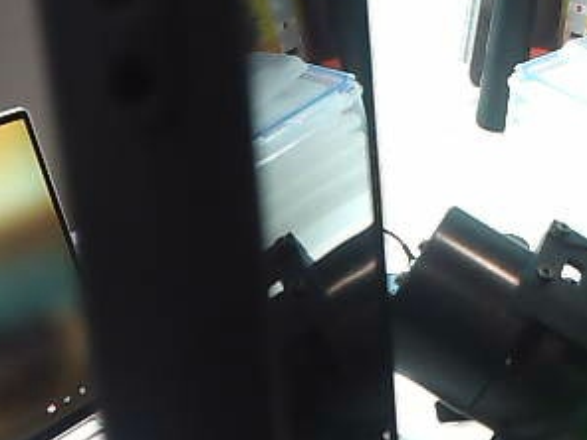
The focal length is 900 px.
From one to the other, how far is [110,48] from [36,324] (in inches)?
20.84

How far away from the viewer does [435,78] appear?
1.09 meters

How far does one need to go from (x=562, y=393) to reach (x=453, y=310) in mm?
43

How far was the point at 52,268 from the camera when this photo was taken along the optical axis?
57.6cm

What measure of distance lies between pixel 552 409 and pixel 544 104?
59.5 cm

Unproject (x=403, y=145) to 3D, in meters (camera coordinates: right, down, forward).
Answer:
(0.115, -0.078, 0.939)

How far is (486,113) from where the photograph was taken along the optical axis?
96.5 cm

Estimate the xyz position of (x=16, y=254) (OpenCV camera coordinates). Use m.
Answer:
(-0.160, 0.020, 0.560)

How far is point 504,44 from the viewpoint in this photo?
3.052 feet

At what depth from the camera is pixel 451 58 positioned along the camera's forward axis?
3.758 ft

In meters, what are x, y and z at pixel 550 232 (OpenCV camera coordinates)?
(0.086, 0.005, 0.294)

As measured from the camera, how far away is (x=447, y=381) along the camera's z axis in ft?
0.95

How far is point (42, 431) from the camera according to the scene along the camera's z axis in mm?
581

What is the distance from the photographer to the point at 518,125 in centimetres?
86.2

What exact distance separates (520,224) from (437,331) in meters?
0.56

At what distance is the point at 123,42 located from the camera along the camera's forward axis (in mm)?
66
